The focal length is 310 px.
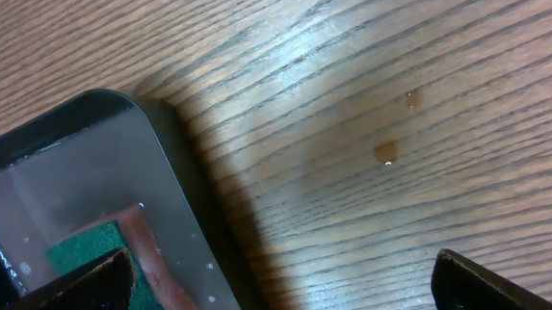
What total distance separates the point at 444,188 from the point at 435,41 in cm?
7.8

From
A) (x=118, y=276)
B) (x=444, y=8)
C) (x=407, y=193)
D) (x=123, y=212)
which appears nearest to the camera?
(x=118, y=276)

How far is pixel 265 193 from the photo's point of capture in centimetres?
18.9

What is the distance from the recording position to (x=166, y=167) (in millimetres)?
191

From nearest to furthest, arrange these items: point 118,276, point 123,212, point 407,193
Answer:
point 118,276, point 407,193, point 123,212

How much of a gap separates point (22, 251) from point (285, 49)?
0.231 m

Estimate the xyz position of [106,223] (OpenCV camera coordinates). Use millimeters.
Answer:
(-111, 45, 207)

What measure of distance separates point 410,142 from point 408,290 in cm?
9.3

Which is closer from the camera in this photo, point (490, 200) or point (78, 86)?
point (490, 200)

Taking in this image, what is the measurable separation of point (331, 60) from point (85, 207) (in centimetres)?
18.2

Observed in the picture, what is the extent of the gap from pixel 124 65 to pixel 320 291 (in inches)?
7.18

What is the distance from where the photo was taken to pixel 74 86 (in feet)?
0.627

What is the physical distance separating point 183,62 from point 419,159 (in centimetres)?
14.2

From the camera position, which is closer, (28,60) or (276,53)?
(276,53)

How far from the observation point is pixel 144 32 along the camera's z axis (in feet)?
0.579

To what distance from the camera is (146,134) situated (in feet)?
0.614

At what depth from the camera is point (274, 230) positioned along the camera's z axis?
0.635 feet

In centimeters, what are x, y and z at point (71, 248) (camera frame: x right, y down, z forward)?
(-14.0, 6.4, 21.6)

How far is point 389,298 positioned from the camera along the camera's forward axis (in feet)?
0.632

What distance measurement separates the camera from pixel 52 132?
180mm

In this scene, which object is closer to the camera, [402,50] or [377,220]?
[402,50]

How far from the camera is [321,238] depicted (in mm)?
190

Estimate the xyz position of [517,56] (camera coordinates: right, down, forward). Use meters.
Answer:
(0.120, -0.049, 0.150)
